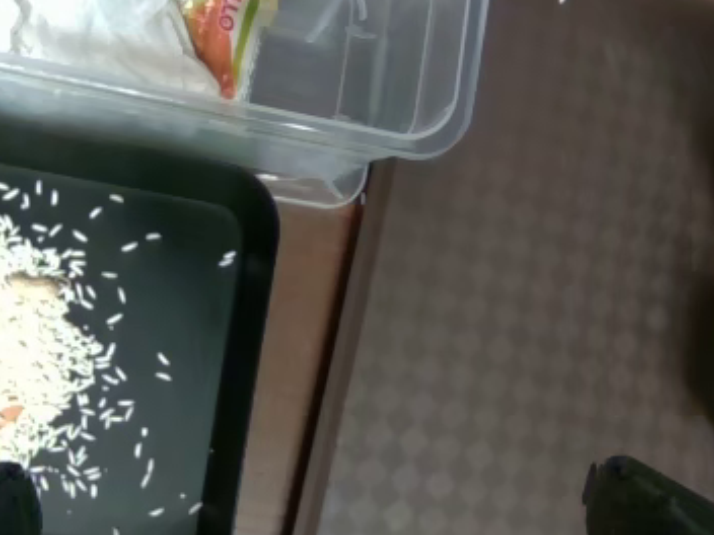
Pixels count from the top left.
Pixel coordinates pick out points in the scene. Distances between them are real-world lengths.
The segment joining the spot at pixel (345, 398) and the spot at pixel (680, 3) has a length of 29.7 cm.
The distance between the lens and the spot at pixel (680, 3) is 39.0 cm.
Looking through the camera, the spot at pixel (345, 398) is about 31.3 cm away.
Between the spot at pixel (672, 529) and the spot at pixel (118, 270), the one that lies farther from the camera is the spot at pixel (118, 270).
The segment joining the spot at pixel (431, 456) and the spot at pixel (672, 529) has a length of 25.3 cm.
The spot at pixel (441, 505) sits 32.3 cm from the camera.
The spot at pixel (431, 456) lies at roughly 32.4 cm from the camera.
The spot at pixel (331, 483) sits 30.8 cm from the camera.
